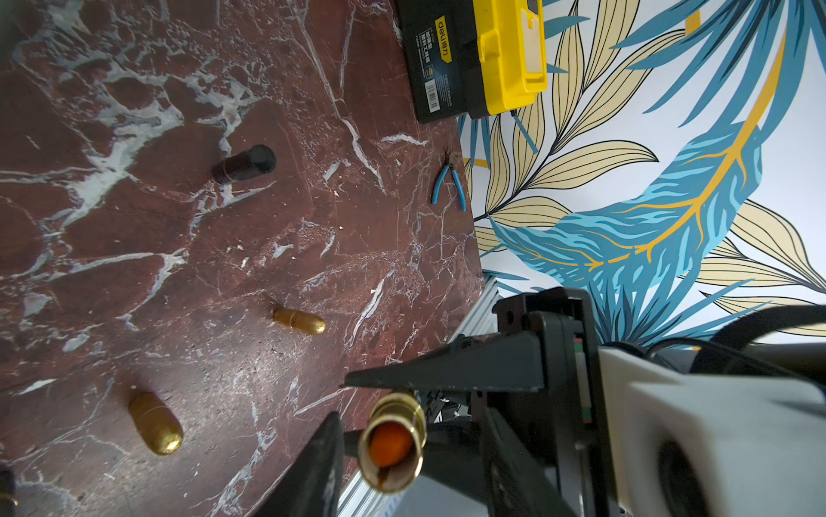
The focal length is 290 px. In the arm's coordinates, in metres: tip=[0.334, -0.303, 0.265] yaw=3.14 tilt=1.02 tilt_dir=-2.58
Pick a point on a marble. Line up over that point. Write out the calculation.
Marble: pixel (150, 263)
Going straight down, the gripper lands at: (173, 324)
Error right in the image ≈ -0.015 m
Error up in the image ≈ 0.048 m
Image right, in the arm's axes = (cos(yaw), sin(yaw)) = (cos(3.14), sin(3.14)) = (-1.000, 0.002)
Image up, in the arm's axes = (-sin(yaw), cos(yaw)) = (-0.002, -1.000)
Move = error right × image right + error up × image up = -0.015 × (-1.000, 0.002) + 0.048 × (-0.002, -1.000) = (0.015, -0.048) m
Target = tip + move = (0.334, -0.303) + (0.015, -0.048) = (0.349, -0.351) m
Distance to move = √(0.015² + (-0.048)²) = 0.050 m
Already lined up (within 0.02 m)? 0.050 ≥ 0.02, so no
